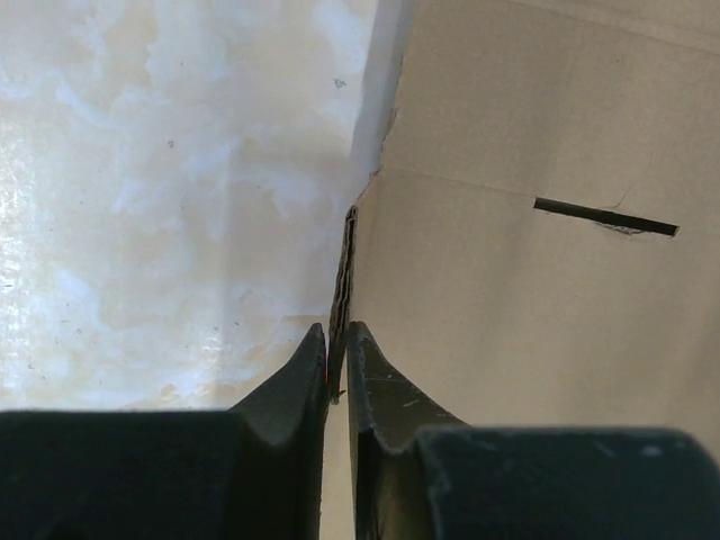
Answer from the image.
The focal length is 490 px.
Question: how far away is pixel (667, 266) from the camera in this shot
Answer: 21.2 centimetres

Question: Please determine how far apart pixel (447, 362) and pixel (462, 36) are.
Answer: 13.1 centimetres

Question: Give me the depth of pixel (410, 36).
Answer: 17.6 centimetres

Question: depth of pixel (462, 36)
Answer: 17.7 centimetres

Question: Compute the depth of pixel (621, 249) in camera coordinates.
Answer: 20.8 centimetres

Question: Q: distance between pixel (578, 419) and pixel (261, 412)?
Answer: 20.0 centimetres

